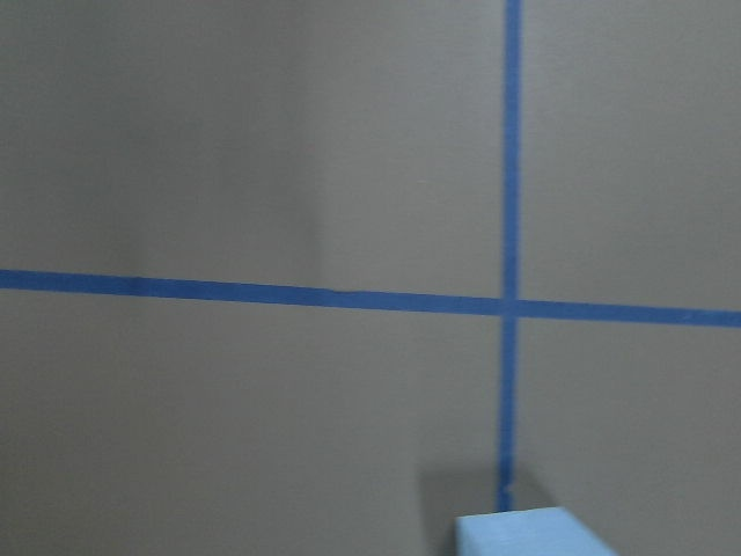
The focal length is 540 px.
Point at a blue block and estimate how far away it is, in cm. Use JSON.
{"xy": [547, 532], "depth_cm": 27.6}
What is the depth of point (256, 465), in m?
0.292
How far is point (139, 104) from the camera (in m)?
0.285
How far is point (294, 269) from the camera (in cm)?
29.3
